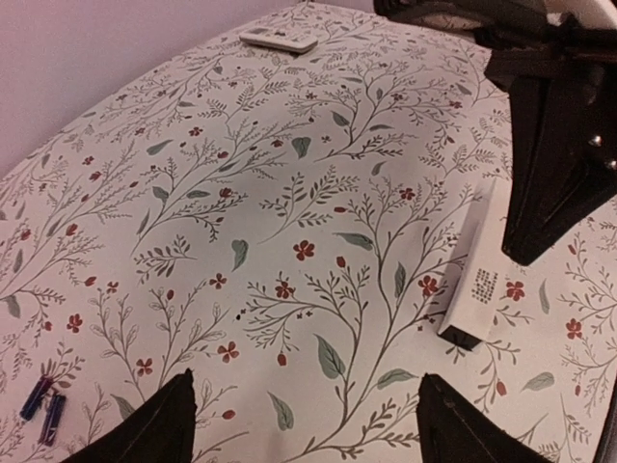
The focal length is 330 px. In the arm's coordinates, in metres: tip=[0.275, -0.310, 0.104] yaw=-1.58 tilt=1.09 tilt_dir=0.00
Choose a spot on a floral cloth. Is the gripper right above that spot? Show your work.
Floral cloth: pixel (245, 222)
Spot straight below the gripper: (311, 415)
Error right in the image ≈ -0.052 m
Error up in the image ≈ 0.148 m
Image right, in the arm's axes = (cos(yaw), sin(yaw)) = (cos(-1.58), sin(-1.58)) = (-0.009, -1.000)
Image up, in the arm's axes = (-sin(yaw), cos(yaw)) = (1.000, -0.009)
Move = error right · image right + error up · image up = -0.052 · (-0.009, -1.000) + 0.148 · (1.000, -0.009) = (0.148, 0.051) m
Goal = tip + move = (0.275, -0.310) + (0.148, 0.051) = (0.423, -0.259) m
Distance to move = √(0.148² + 0.051²) = 0.157 m
Lined up (within 0.02 m)? 0.157 ≥ 0.02, so no
